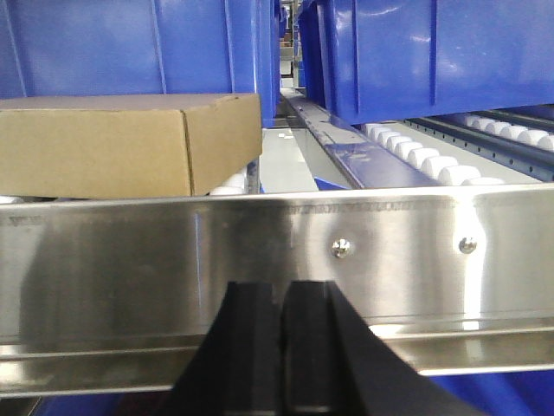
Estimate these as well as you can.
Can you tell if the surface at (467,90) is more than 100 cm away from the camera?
No.

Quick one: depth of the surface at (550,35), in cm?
55.9 cm from the camera.

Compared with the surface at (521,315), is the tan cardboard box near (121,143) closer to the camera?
No.

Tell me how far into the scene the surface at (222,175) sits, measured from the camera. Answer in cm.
About 29.4 cm.

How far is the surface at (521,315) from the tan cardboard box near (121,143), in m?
Straight line: 0.222 m.

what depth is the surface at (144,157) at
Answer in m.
0.234 m or so.

